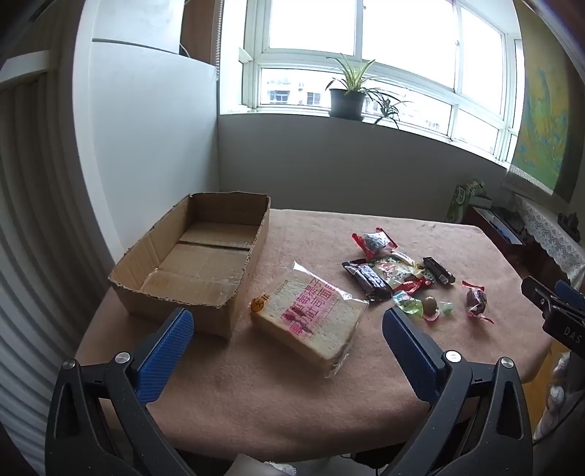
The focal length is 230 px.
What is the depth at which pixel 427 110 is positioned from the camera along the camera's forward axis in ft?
4.24

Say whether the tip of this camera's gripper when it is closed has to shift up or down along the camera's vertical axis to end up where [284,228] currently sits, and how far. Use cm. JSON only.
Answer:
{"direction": "up", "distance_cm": 6.3}

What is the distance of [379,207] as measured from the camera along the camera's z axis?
94.8 cm

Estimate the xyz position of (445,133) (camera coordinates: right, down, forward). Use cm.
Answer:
(131.0, -91.4, 136.8)

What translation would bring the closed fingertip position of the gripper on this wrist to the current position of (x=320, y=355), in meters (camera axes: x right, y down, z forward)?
(0.030, 0.072, 0.063)

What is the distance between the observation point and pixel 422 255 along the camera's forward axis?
380mm

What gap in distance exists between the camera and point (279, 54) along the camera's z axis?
3.651 feet

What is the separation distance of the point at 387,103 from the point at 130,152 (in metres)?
0.73

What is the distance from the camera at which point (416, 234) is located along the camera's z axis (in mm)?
437

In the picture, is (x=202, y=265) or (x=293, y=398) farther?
(x=202, y=265)

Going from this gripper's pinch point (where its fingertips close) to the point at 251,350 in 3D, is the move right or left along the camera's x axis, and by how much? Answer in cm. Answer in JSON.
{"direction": "left", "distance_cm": 4.0}

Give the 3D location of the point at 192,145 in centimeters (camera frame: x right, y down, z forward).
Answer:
(-28.8, -29.2, 58.6)

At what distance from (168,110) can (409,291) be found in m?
0.61

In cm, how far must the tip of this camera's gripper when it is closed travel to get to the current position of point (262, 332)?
13.4

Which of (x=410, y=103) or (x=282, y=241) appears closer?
(x=282, y=241)

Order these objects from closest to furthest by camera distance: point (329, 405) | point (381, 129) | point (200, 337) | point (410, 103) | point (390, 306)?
point (329, 405), point (200, 337), point (390, 306), point (381, 129), point (410, 103)

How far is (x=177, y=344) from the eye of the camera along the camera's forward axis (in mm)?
85

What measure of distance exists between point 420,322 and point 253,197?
13.56 inches

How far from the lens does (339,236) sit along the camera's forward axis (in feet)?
1.36

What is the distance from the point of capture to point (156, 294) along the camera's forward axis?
0.27 metres

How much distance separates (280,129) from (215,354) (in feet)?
2.60

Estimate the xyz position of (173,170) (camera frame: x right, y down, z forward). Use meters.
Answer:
(-0.293, -0.185, 0.497)

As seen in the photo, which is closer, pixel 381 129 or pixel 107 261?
pixel 107 261

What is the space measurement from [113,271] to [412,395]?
1.230 feet

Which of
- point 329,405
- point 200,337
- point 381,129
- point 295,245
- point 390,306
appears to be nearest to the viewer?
point 329,405

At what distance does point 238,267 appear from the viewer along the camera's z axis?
32.7 centimetres

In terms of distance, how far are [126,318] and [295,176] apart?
789 millimetres
